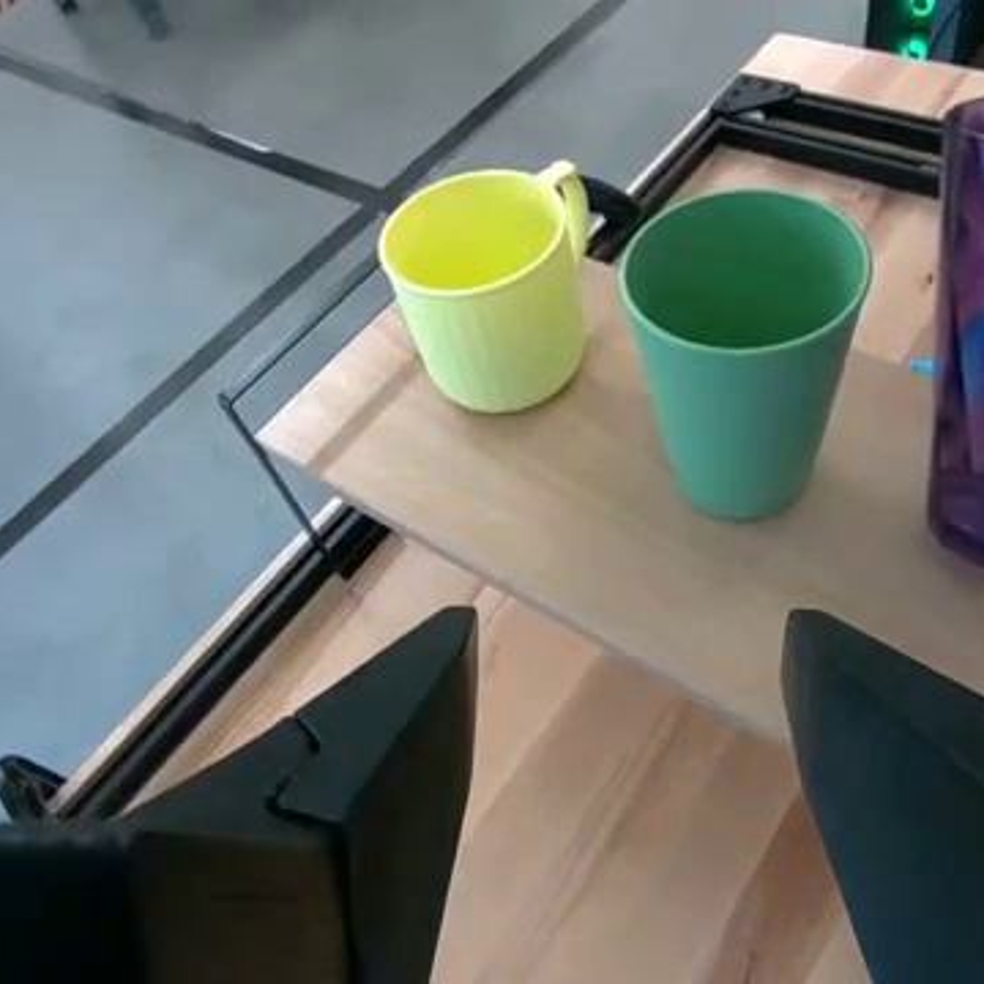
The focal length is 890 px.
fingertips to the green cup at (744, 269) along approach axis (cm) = 26.1
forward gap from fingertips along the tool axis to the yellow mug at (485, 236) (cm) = 35.5
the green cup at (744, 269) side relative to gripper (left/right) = right
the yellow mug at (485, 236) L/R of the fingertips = left
